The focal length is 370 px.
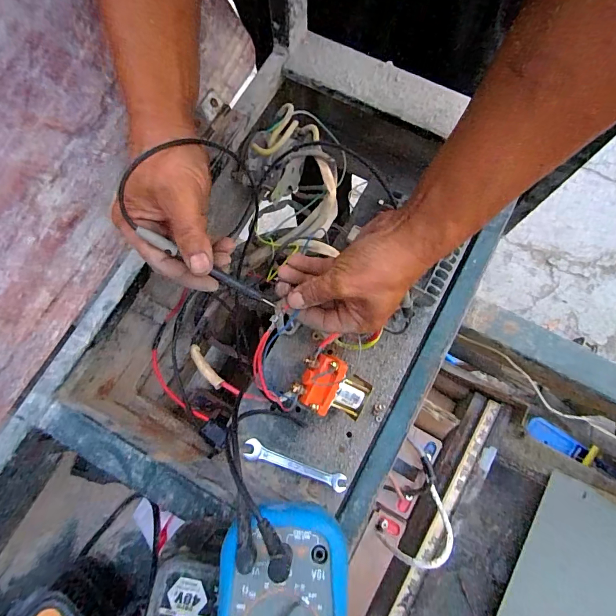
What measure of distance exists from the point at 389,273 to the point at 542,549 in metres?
0.65

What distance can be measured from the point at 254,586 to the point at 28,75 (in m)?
0.37

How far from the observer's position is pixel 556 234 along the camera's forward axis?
3.770ft

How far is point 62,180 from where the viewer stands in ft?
1.00

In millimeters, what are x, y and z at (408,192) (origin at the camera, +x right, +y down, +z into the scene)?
(123, -141, 456)

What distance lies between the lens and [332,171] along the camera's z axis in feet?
1.27

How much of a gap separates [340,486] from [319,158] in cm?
35.2

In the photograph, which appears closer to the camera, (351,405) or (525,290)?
(351,405)

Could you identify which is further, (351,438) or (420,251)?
(351,438)

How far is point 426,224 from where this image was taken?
274mm

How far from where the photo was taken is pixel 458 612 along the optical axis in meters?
0.65

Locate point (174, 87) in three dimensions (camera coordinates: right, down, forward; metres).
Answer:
(-0.102, -0.169, 0.287)

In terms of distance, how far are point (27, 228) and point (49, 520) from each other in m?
0.32

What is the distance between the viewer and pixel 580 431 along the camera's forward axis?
0.57 metres

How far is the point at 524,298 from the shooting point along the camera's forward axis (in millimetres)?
1102

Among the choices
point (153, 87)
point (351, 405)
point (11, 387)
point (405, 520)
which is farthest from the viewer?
point (405, 520)

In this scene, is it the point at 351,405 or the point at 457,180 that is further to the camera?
the point at 351,405

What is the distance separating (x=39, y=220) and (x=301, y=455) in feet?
1.12

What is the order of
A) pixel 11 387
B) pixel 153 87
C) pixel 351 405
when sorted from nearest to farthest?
pixel 153 87, pixel 11 387, pixel 351 405

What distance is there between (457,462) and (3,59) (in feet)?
2.10

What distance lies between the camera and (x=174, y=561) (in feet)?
0.74

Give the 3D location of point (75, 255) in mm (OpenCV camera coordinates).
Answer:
(-201, -45, 324)

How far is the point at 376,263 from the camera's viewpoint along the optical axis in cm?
28.9
